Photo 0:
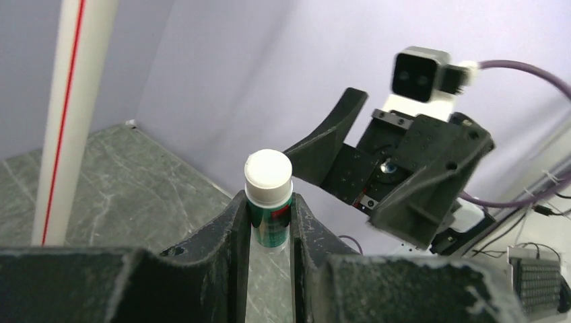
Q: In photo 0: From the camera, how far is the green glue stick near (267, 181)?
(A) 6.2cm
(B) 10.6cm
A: (B)
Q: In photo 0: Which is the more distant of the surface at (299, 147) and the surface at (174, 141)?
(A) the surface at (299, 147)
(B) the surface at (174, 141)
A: (B)
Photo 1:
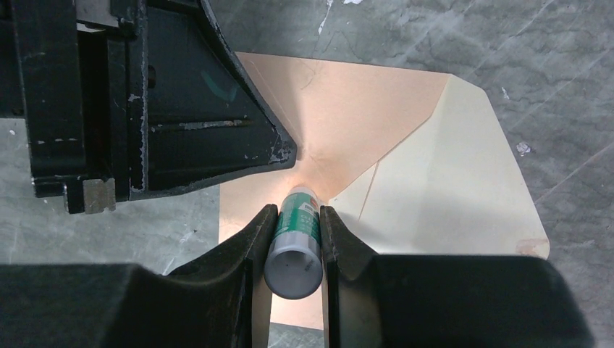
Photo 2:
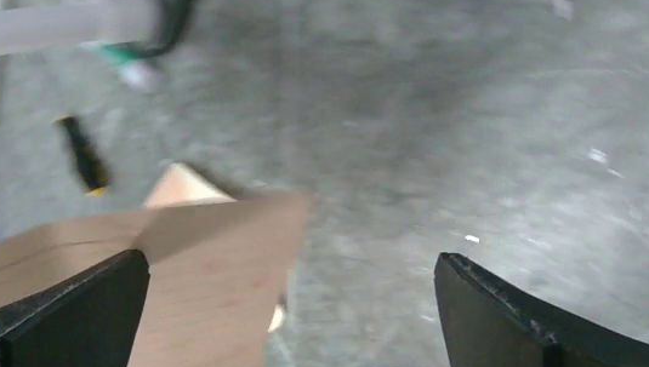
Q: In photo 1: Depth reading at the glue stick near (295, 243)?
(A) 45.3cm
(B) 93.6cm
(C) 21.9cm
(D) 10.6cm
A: (D)
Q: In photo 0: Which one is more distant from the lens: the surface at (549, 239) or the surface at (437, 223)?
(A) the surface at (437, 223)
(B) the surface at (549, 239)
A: (B)
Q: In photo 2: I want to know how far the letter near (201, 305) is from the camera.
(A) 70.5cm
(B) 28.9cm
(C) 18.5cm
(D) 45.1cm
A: (C)
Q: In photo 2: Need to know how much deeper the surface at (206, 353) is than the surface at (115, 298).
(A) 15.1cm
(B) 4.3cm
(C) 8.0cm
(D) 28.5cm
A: (C)
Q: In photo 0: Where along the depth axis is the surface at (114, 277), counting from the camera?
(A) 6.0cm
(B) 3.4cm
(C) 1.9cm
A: (B)
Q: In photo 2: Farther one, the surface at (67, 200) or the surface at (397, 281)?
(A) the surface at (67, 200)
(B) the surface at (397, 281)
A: (A)
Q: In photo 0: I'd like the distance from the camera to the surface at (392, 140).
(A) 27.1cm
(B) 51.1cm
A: (A)
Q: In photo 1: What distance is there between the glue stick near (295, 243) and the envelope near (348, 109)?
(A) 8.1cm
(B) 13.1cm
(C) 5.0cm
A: (A)
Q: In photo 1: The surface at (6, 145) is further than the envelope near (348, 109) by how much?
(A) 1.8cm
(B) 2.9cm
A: (B)
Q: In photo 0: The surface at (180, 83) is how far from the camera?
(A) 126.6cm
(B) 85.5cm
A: (B)
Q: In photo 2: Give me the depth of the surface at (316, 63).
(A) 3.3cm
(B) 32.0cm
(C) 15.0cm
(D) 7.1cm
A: (B)
